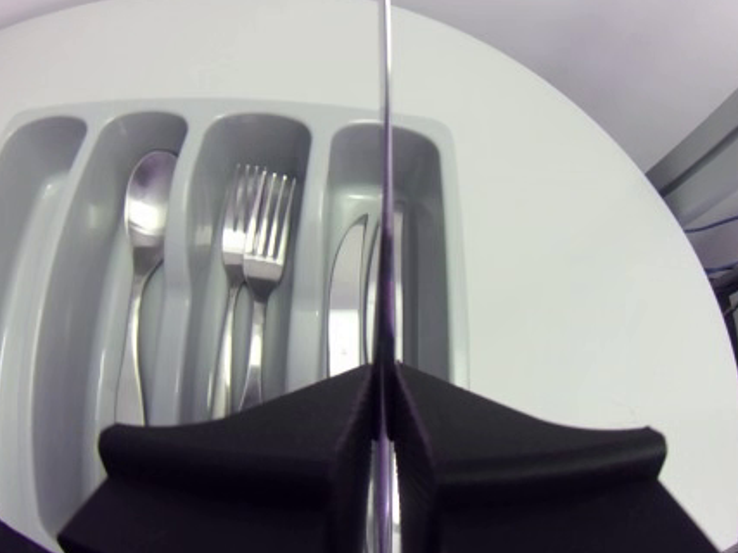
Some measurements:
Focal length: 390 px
i need the depth for pixel (431, 413)
Use meters. Roughly is fine. Just the number.

0.06

i need the depth for pixel (170, 64)
Use meters. Roughly is fine. Just the number.

0.26

i need the depth for pixel (477, 343)
Use meters. Roughly is fine. Just the number.

0.22

i need the depth for pixel (220, 287)
Use meters. Roughly is fine. Just the number.

0.20

i need the depth for pixel (154, 299)
Use meters. Roughly is fine. Just the number.

0.19

i need the depth for pixel (702, 154)
Use meters. Roughly is fine. Just the number.

0.26

Tell me the distance from the camera to pixel (635, 158). Use meters. Roughly is fine. Just the number.

0.56

